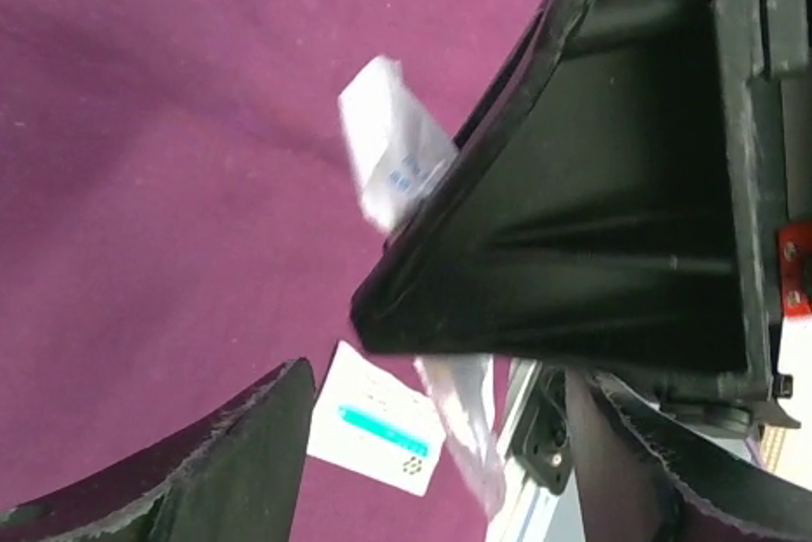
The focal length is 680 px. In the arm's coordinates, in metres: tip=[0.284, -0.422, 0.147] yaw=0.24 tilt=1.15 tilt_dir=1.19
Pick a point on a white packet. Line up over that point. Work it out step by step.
White packet: pixel (399, 147)
Going straight down, the gripper lands at: (440, 365)
Gap right in the image ≈ -0.022 m
Gap up in the image ≈ 0.044 m
Image right, in the arm's axes = (cos(yaw), sin(yaw)) = (cos(0.24), sin(0.24)) = (0.971, 0.238)
Image up, in the arm's axes = (-sin(yaw), cos(yaw)) = (-0.238, 0.971)
Move = gap right × image right + gap up × image up = -0.022 × (0.971, 0.238) + 0.044 × (-0.238, 0.971) = (-0.032, 0.037) m
New position = tip + move = (0.284, -0.422) + (-0.032, 0.037) = (0.252, -0.385) m
Length of the move = √((-0.032)² + 0.037²) = 0.049 m
Already lined up (within 0.02 m)? 0.049 ≥ 0.02, so no
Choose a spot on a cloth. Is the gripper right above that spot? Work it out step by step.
Cloth: pixel (147, 7)
Going straight down, the gripper lands at: (440, 365)
Gap right in the image ≈ 0.001 m
Gap up in the image ≈ 0.106 m
Image right, in the arm's axes = (cos(yaw), sin(yaw)) = (cos(0.24), sin(0.24)) = (0.971, 0.238)
Image up, in the arm's axes = (-sin(yaw), cos(yaw)) = (-0.238, 0.971)
Move = gap right × image right + gap up × image up = 0.001 × (0.971, 0.238) + 0.106 × (-0.238, 0.971) = (-0.024, 0.103) m
New position = tip + move = (0.284, -0.422) + (-0.024, 0.103) = (0.260, -0.319) m
Length of the move = √((-0.024)² + 0.103²) = 0.106 m
Lined up (within 0.02 m)? 0.106 ≥ 0.02, so no
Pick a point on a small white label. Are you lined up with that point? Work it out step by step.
Small white label: pixel (375, 429)
Going straight down, the gripper lands at: (440, 365)
Gap right in the image ≈ 0.112 m, ignoring height (the point only appears left of the landing spot because of the viewpoint)
Gap up in the image ≈ -0.059 m
Image right, in the arm's axes = (cos(yaw), sin(yaw)) = (cos(0.24), sin(0.24)) = (0.971, 0.238)
Image up, in the arm's axes = (-sin(yaw), cos(yaw)) = (-0.238, 0.971)
Move = gap right × image right + gap up × image up = 0.112 × (0.971, 0.238) + (-0.059) × (-0.238, 0.971) = (0.123, -0.031) m
New position = tip + move = (0.284, -0.422) + (0.123, -0.031) = (0.407, -0.453) m
Length of the move = √(0.123² + (-0.031)²) = 0.127 m
Lined up (within 0.02 m)? 0.127 ≥ 0.02, so no
